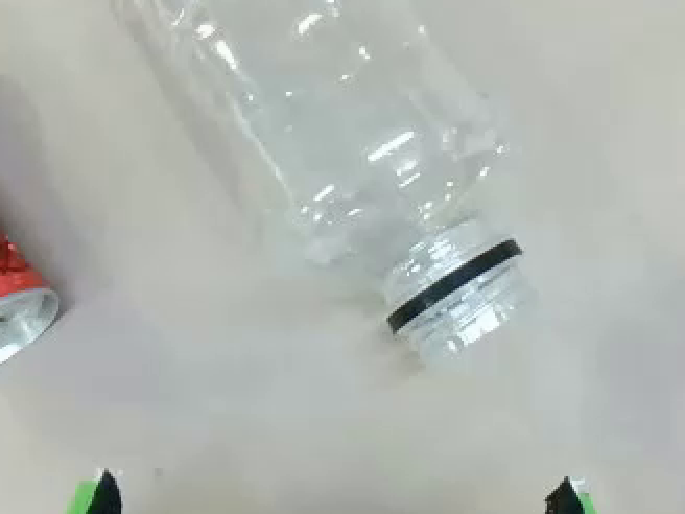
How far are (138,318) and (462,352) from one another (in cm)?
10.8

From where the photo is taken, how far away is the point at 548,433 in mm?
232

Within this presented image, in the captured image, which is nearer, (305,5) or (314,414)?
(314,414)

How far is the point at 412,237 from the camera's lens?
9.68 inches

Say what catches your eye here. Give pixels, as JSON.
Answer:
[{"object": "clear plastic bottle", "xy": [297, 80]}]

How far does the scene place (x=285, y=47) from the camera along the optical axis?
0.857 feet

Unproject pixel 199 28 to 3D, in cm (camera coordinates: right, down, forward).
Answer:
(-5.1, -8.4, 26.5)

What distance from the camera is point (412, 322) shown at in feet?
0.647

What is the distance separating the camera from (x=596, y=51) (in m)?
0.253

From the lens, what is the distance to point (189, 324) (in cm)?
24.7

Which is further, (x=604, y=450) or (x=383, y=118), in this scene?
(x=383, y=118)

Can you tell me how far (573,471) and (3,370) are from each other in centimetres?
19.9

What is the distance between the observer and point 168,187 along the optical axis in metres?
0.256

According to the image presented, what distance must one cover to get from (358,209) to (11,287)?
0.113 meters

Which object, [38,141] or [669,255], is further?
[38,141]

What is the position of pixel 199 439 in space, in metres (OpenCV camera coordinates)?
(-0.047, 0.060, 0.240)

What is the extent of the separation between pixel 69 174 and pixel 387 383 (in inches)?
5.28

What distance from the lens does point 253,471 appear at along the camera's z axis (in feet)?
0.777
